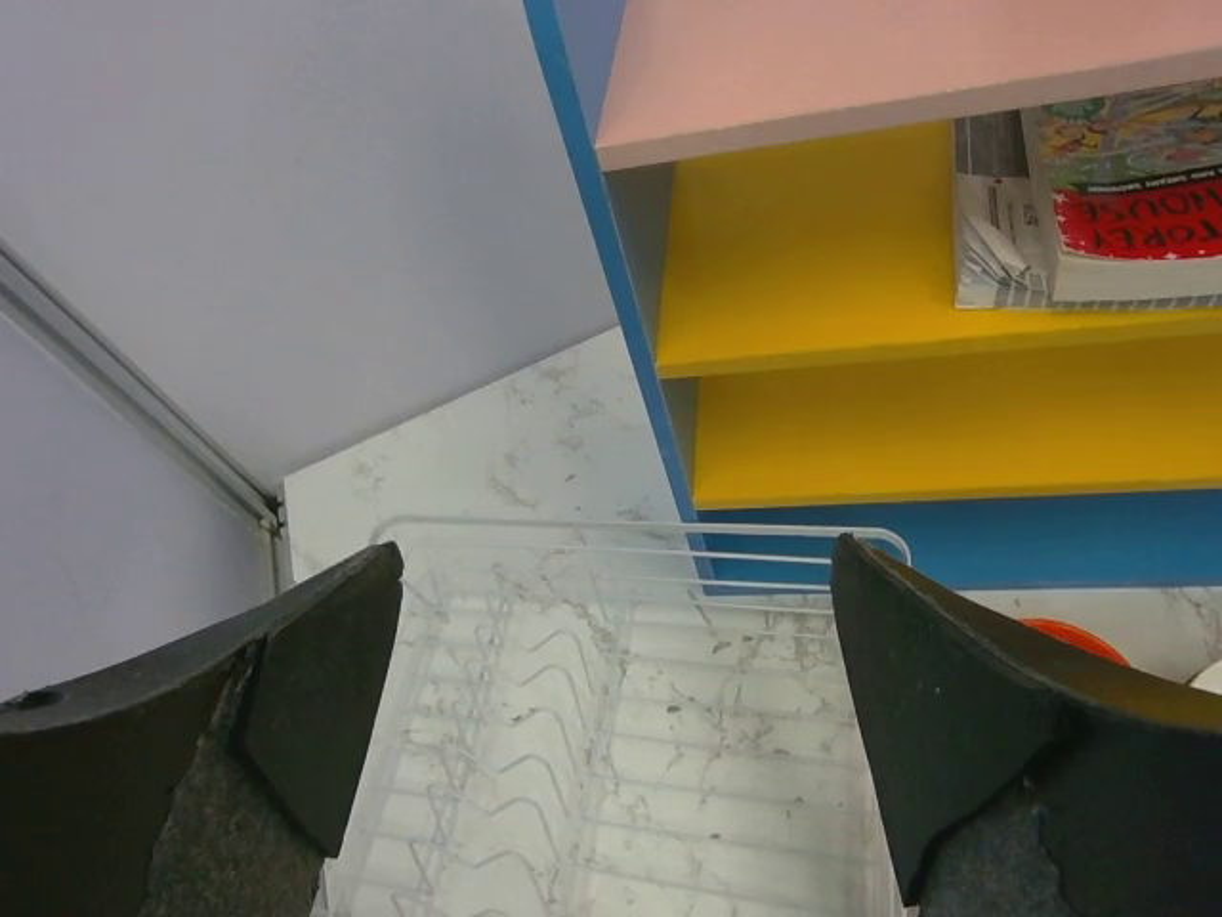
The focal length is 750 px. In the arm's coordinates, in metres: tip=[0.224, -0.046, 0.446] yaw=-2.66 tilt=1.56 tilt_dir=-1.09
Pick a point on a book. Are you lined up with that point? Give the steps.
Book: pixel (1127, 167)
Where the gripper would land if it went straight down: (782, 901)
Offset right in the image ≈ 0.228 m
Offset up in the image ≈ 0.259 m
Image right, in the arm's axes = (cos(yaw), sin(yaw)) = (cos(-2.66), sin(-2.66)) = (-0.886, -0.463)
Image up, in the arm's axes = (-sin(yaw), cos(yaw)) = (0.463, -0.886)
Move = offset right × image right + offset up × image up = 0.228 × (-0.886, -0.463) + 0.259 × (0.463, -0.886) = (-0.082, -0.335) m
Target = tip + move = (0.224, -0.046) + (-0.082, -0.335) = (0.142, -0.381) m
Length of the move = √((-0.082)² + (-0.335)²) = 0.345 m
Lined up (within 0.02 m)? 0.345 ≥ 0.02, so no
